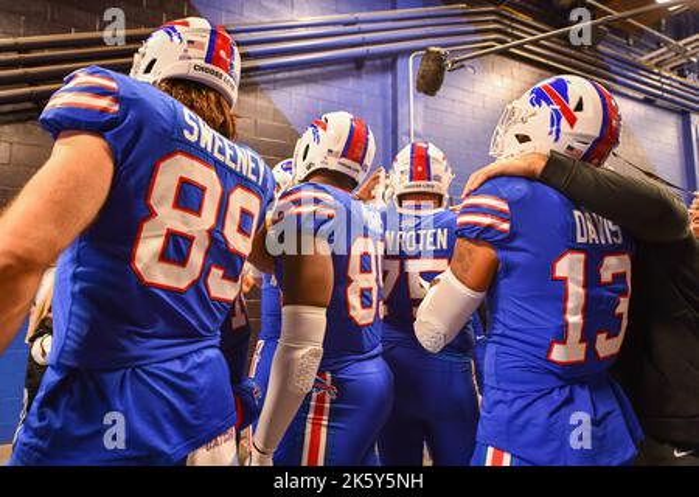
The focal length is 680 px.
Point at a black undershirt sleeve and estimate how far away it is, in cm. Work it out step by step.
Location: (620, 199)
Endpoints: (545, 165), (688, 229)
Size in pixels = √((688 - 545)² + (229 - 165)²) = 157 px
True size ≈ 40.5 cm
Depth = focal length × true size / size in pixels = 680 × 40.5 / 157 = 175.4 cm
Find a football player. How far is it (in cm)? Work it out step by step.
Location: (542, 291)
Endpoints: (542, 83), (545, 462)
Size in pixels = √((545 - 542)² + (462 - 83)²) = 379 px
True size ≈ 99.1 cm
Depth = focal length × true size / size in pixels = 680 × 99.1 / 379 = 177.8 cm
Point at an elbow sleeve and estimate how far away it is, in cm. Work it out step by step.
Location: (445, 312)
Endpoints: (423, 345), (463, 284)
Size in pixels = √((463 - 423)² + (345 - 284)²) = 73 px
True size ≈ 20.3 cm
Depth = focal length × true size / size in pixels = 680 × 20.3 / 73 = 189.1 cm
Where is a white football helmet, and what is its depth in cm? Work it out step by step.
Location: (559, 121)
Endpoints: (496, 129), (620, 115)
Size in pixels = √((620 - 496)² + (129 - 115)²) = 125 px
True size ≈ 36.0 cm
Depth = focal length × true size / size in pixels = 680 × 36.0 / 125 = 195.8 cm
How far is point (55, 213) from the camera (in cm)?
123.9
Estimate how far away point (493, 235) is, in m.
1.797
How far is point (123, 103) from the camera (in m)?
1.357
